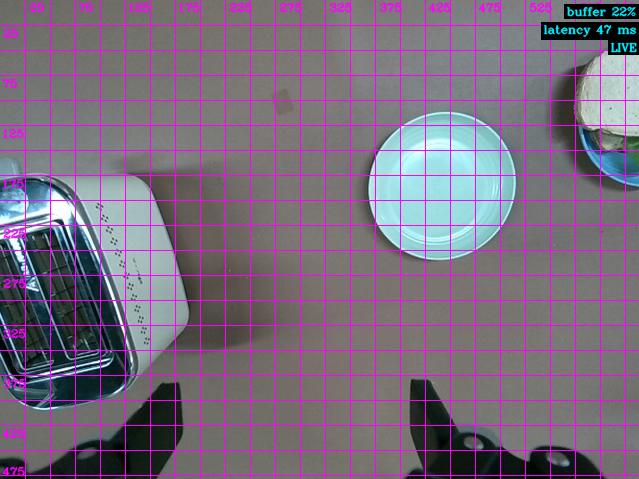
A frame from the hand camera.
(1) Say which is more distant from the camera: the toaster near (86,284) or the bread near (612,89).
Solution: the bread
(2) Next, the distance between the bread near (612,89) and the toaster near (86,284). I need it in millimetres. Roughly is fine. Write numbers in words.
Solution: six hundred fifty-eight millimetres
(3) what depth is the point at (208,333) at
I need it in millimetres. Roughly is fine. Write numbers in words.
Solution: five hundred ninety-five millimetres
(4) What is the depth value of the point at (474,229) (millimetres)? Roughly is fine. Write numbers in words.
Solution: five hundred forty-four millimetres
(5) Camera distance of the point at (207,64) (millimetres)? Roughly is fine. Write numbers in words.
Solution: five hundred twenty-three millimetres
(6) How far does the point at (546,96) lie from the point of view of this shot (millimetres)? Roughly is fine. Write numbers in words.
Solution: five hundred twenty-three millimetres
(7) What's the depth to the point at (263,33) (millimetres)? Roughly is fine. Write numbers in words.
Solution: five hundred fourteen millimetres
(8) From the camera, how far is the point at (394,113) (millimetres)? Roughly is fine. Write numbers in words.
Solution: five hundred twenty-nine millimetres
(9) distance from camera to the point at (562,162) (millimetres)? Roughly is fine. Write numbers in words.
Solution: five hundred thirty-seven millimetres
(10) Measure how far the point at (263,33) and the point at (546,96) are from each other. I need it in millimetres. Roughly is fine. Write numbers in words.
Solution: three hundred ninety-three millimetres
